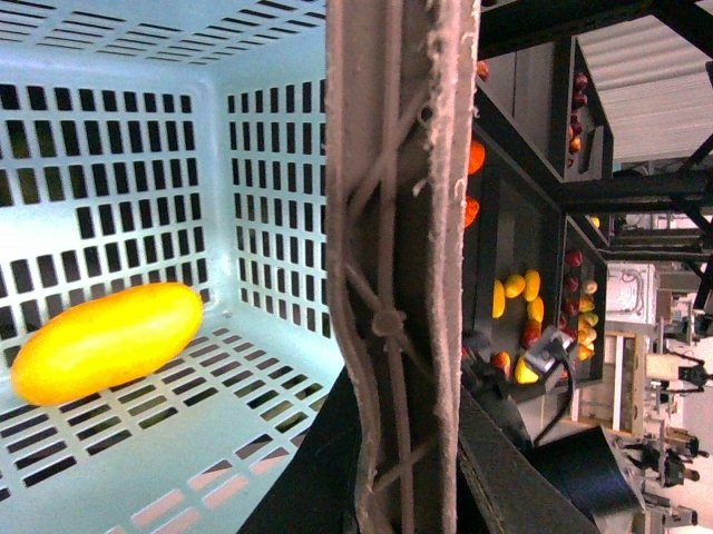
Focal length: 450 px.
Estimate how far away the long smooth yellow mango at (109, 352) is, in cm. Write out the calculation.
Physical size ≈ 5.6 cm
Edge pixels: (92, 300), (120, 384)
Size in pixels = √((120 − 92)² + (384 − 300)²) = 89 px
Depth = focal length × physical size ÷ size in pixels = 450 × 5.6 ÷ 89 = 28.3 cm
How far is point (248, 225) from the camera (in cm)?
35.0
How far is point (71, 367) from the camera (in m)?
0.258
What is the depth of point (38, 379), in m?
0.254
